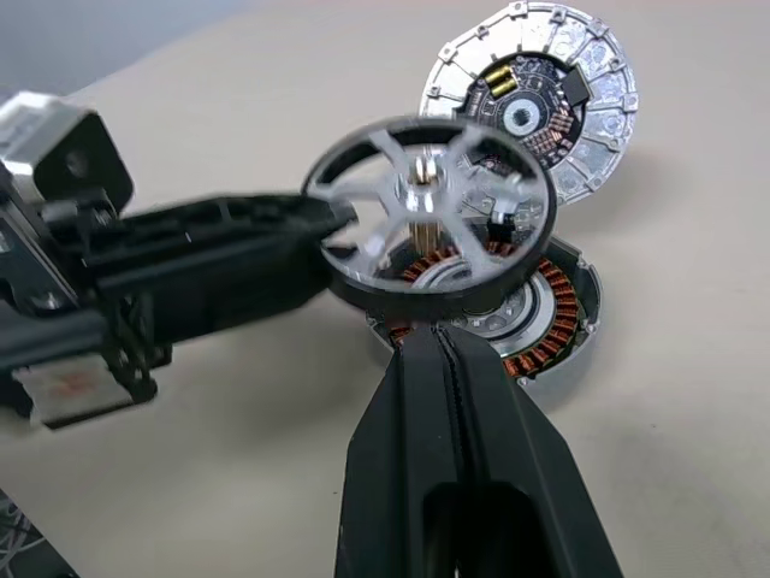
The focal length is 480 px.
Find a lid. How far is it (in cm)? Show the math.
Location: (542, 72)
Edges: (462, 35), (627, 143)
Size in the image = √((627 - 462)² + (143 - 35)²) = 197 px
Actual size ≈ 8.5 cm
Distance = focal length · actual size / size in the image = 480 · 8.5 / 197 = 20.7 cm
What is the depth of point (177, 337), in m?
0.144
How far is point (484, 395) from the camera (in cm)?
7.0
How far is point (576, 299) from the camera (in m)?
0.187
